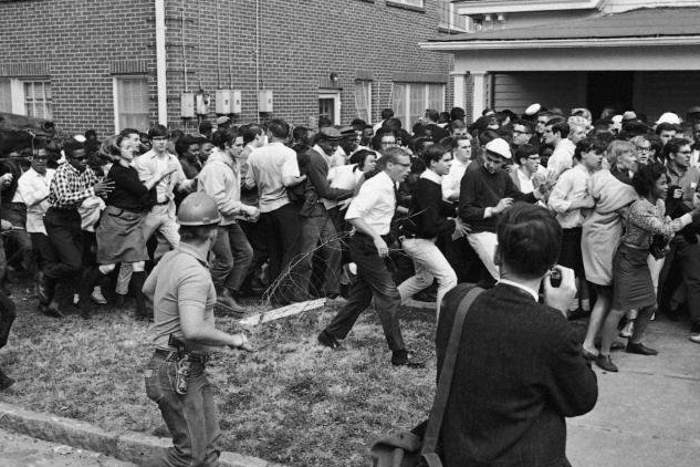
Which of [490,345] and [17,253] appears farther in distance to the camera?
[17,253]

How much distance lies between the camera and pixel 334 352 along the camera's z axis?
7872 millimetres

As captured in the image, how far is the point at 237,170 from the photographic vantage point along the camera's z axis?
379 inches

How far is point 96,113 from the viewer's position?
17.3 m

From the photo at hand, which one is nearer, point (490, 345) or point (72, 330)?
point (490, 345)

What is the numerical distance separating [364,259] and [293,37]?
12.5m

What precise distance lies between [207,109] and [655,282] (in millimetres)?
10686

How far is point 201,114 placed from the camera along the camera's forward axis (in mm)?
16523

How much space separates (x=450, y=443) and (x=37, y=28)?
16.6 metres

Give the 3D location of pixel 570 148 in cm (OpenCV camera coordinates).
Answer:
(242, -93, 957)

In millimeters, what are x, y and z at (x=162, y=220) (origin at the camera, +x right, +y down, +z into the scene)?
(-1948, -132, 9363)

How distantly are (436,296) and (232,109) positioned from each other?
862cm

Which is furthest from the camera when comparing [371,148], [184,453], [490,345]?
[371,148]

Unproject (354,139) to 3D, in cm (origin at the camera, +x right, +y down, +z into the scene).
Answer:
(6, -122, 1158)

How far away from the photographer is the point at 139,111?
55.5 feet

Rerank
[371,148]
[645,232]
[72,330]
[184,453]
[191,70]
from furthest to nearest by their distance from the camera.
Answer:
[191,70]
[371,148]
[72,330]
[645,232]
[184,453]

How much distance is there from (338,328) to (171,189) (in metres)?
2.86

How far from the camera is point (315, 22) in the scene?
19604mm

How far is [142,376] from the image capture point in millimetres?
7463

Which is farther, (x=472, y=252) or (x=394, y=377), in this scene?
(x=472, y=252)

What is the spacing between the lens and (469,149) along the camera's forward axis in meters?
8.72

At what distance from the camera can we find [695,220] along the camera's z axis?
25.8 feet

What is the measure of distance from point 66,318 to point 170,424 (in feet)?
16.6
